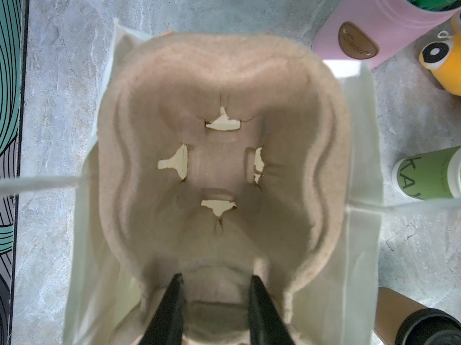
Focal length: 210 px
The longest side of the brown tag is approximately 5.4 cm.
From the viewpoint of this photo, the pink tumbler is 23.7 cm away.
